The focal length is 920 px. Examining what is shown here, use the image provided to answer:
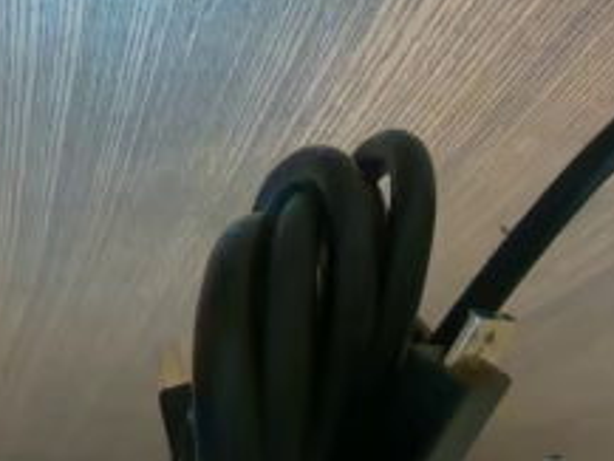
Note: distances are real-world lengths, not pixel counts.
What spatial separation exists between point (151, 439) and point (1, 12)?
1.882ft

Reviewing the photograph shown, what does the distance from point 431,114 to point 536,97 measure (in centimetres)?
3.3

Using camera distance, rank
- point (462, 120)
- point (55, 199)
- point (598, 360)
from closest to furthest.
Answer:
point (462, 120) < point (55, 199) < point (598, 360)

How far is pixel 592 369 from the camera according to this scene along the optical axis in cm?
52.7

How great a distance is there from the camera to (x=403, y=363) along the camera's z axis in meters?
0.10

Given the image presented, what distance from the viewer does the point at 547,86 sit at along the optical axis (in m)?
0.29

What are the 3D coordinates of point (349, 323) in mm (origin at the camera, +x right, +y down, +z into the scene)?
(4, 10, 99)

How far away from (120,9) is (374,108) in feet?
0.29

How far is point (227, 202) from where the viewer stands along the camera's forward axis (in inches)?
14.36

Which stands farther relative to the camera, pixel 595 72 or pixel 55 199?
pixel 55 199

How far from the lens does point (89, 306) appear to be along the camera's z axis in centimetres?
48.5

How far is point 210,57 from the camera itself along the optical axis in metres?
0.28

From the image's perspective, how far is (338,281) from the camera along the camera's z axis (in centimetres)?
10.1

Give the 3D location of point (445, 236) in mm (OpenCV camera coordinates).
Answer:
(56, 3, 385)

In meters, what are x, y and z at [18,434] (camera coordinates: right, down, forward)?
(-0.258, 0.182, 0.796)

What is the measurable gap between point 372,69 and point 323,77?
0.59 inches

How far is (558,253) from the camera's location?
1.290 ft

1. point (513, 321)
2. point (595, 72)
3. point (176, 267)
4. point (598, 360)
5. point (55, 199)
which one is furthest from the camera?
point (598, 360)

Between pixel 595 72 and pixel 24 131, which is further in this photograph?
pixel 24 131

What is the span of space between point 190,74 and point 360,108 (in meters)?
0.06

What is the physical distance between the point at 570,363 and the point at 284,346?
46.1 cm

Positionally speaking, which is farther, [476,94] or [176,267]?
[176,267]

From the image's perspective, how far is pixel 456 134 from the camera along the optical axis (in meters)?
0.31
